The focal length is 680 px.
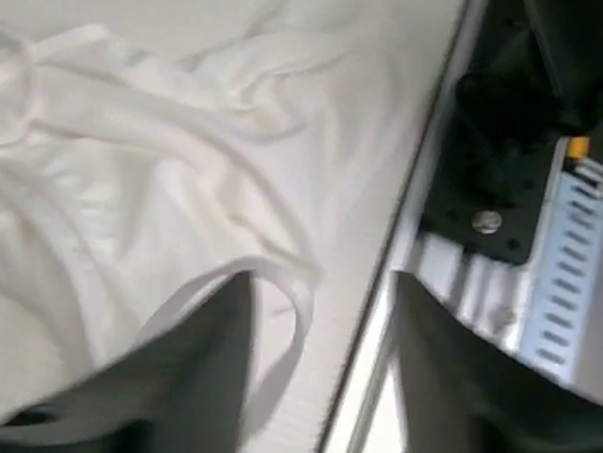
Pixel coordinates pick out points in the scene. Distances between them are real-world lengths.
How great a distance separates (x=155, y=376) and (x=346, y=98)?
31.5 centimetres

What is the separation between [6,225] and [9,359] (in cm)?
6.2

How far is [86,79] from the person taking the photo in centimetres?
34.3

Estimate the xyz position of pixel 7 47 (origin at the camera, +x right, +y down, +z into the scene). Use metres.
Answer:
(-0.147, -0.090, 0.341)

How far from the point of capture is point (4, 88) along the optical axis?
335 millimetres

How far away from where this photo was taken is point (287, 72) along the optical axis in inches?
14.99

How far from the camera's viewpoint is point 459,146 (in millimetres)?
390

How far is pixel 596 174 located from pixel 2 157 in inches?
13.61

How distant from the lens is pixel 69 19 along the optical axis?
354mm

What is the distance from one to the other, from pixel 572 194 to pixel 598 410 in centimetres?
36.7

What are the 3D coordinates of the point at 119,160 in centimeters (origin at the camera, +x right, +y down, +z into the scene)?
(-9.1, -3.3, 34.2)

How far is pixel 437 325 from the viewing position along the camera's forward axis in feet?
0.361

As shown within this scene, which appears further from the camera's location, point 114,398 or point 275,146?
point 275,146

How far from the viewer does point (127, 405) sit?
79 millimetres

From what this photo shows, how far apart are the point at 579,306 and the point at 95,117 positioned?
29.3 centimetres

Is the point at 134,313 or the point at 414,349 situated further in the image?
the point at 134,313

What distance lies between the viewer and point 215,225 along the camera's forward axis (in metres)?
0.349

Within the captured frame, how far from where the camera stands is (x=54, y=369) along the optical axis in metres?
0.313

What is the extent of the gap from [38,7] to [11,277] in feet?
0.463

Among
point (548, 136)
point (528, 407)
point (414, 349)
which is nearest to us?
point (528, 407)

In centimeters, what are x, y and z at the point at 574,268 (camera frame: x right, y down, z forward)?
(16.5, 2.5, 40.1)

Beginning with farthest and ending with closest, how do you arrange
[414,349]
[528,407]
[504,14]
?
[504,14] > [414,349] > [528,407]
